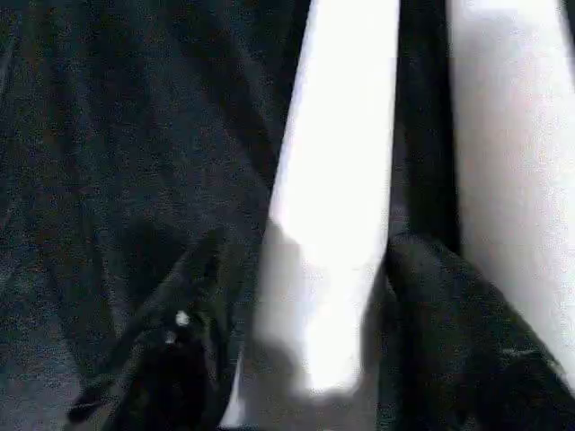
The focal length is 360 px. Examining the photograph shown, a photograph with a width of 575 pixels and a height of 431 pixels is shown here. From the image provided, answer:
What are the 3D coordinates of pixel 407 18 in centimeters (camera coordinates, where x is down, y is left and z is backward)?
(-9.2, -5.5, -16.2)

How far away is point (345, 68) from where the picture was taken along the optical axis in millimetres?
119

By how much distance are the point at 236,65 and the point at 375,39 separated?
7.8 cm

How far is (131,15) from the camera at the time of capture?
0.189 m

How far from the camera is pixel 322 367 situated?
88 millimetres

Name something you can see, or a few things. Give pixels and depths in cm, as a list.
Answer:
- leg (337,180): 10.4 cm

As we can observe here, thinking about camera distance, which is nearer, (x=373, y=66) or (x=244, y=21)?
(x=373, y=66)

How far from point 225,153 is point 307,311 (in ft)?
0.320

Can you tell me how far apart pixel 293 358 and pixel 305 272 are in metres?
0.022

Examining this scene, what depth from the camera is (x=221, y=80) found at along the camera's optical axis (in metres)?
0.176

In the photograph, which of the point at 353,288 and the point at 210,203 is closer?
the point at 353,288

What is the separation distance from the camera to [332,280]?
0.313ft

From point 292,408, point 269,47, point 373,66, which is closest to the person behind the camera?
point 292,408

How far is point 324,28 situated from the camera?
0.413 ft

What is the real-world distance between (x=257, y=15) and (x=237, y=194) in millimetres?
97

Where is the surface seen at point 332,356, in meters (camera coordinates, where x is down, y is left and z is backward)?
(0.035, -0.011, -0.089)

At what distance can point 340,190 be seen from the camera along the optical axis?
0.104 metres

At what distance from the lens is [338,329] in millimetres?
92
